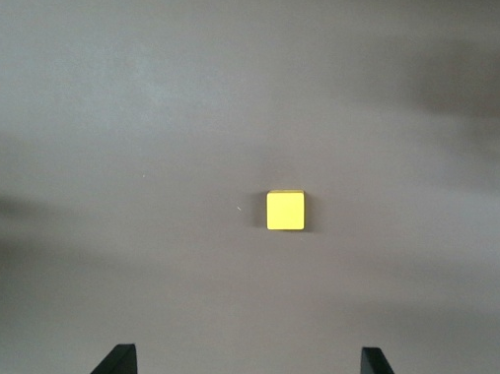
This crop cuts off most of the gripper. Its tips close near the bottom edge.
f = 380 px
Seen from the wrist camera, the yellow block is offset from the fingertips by 25 mm right.
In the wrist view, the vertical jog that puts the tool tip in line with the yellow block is 38 mm up.
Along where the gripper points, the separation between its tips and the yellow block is 355 mm.
